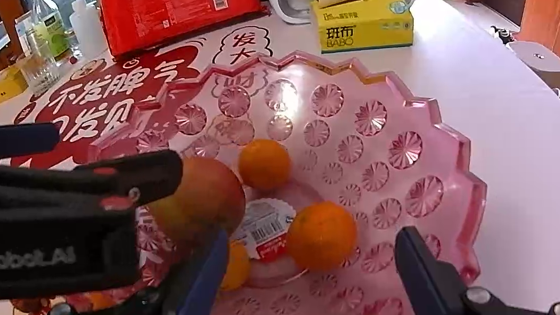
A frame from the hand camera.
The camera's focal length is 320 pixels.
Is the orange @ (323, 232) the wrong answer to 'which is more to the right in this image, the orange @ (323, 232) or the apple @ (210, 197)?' no
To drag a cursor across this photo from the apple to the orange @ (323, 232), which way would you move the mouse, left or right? right
